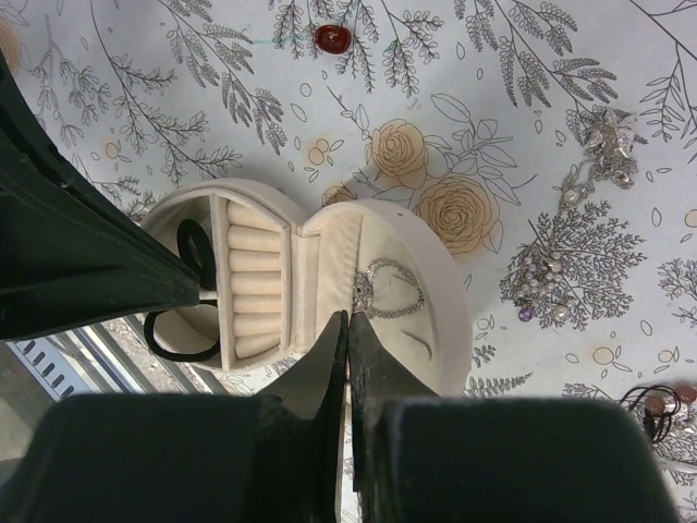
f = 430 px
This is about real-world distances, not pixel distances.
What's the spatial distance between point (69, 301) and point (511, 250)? 19.6 centimetres
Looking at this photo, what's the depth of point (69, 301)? 17.4 centimetres
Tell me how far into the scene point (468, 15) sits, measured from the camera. 18.2 centimetres
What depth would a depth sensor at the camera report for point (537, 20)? 17.6 centimetres
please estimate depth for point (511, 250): 20.3 centimetres
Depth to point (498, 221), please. 20.1 centimetres
